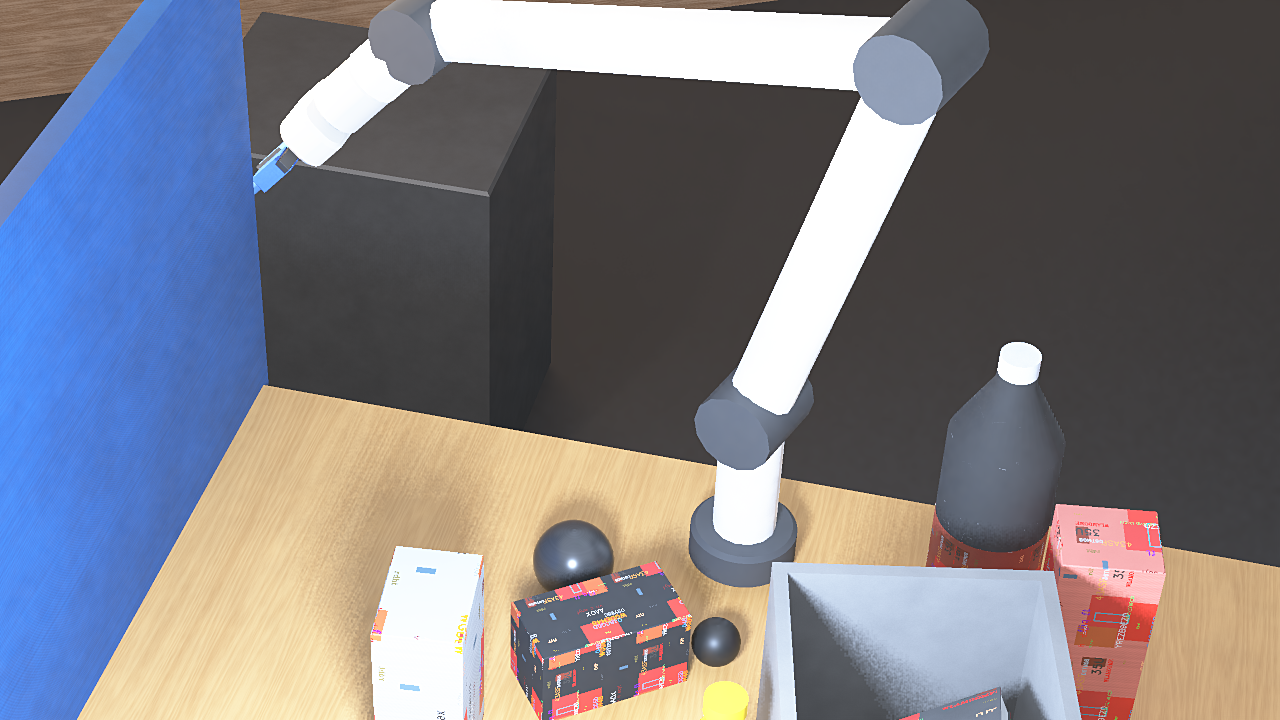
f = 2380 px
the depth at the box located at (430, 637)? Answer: 1.68 m
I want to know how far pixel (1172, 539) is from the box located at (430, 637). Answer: 1.88 m
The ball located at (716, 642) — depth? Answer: 1.88 m
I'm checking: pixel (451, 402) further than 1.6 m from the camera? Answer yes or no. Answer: yes
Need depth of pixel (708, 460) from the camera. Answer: 3.42 m
